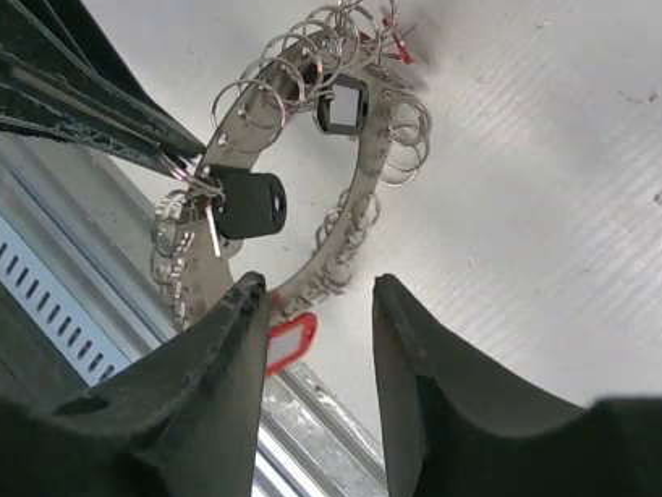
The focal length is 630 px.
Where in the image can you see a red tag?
(288, 340)

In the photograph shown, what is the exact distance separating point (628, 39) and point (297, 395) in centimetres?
24.4

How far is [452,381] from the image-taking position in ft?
0.28

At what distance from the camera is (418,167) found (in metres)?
0.31

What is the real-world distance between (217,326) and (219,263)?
3.93 inches

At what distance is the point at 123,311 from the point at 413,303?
30.3 cm

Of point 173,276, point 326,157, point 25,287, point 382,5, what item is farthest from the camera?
point 25,287

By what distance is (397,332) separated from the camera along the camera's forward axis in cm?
10.7

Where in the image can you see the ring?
(360,183)

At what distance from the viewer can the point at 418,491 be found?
0.08 m

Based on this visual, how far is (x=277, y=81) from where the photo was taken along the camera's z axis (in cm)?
19.1

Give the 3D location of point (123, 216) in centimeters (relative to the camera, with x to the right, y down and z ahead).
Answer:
(-12.4, -2.0, 37.7)

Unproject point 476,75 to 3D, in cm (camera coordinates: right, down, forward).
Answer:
(6.8, -8.1, 28.9)

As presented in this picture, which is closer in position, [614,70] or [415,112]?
[614,70]

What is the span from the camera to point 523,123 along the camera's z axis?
0.29m

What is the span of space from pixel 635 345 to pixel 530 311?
0.05 meters

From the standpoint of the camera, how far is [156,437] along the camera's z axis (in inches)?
2.25

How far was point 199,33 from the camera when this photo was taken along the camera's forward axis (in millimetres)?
334

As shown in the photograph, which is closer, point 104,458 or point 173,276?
point 104,458
